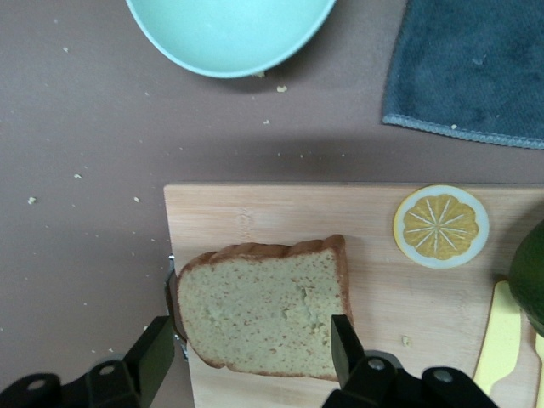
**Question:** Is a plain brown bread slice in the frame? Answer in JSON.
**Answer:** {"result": true}

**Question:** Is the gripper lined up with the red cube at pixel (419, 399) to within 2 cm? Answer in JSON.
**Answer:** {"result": null}

